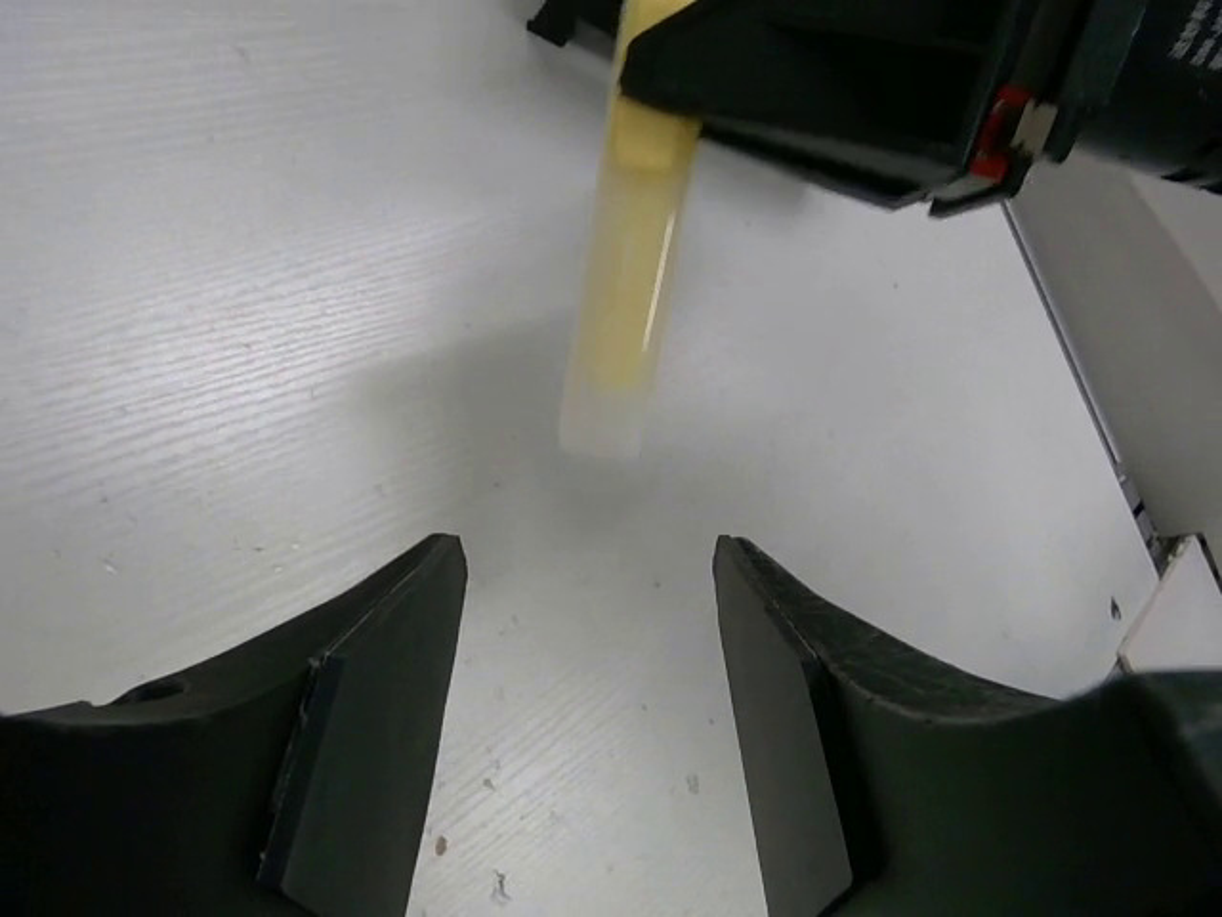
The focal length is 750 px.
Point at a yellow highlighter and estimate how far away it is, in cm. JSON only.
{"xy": [652, 144], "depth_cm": 17.0}
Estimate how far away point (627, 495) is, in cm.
32.0
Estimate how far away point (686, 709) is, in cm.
31.4
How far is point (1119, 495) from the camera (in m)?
0.583
